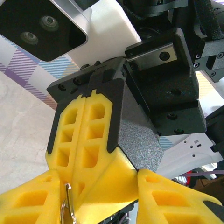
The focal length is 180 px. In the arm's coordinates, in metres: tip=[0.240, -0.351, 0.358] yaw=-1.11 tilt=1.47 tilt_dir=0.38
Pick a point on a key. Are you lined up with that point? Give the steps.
Key: pixel (69, 204)
Going straight down, the gripper lands at: (99, 181)
Error right in the picture ≈ -0.013 m
Error up in the picture ≈ -0.015 m
Picture right, in the arm's axes = (cos(yaw), sin(yaw)) = (cos(-1.11), sin(-1.11)) = (0.445, -0.896)
Picture up, in the arm's axes = (-sin(yaw), cos(yaw)) = (0.896, 0.445)
Move = error right × picture right + error up × picture up = -0.013 × (0.445, -0.896) + (-0.015) × (0.896, 0.445) = (-0.019, 0.005) m
Target = tip + move = (0.240, -0.351) + (-0.019, 0.005) = (0.221, -0.346) m
Length of the move = √((-0.019)² + 0.005²) = 0.01965 m
Lined up (within 0.02 m)? 0.01965 < 0.02, so yes
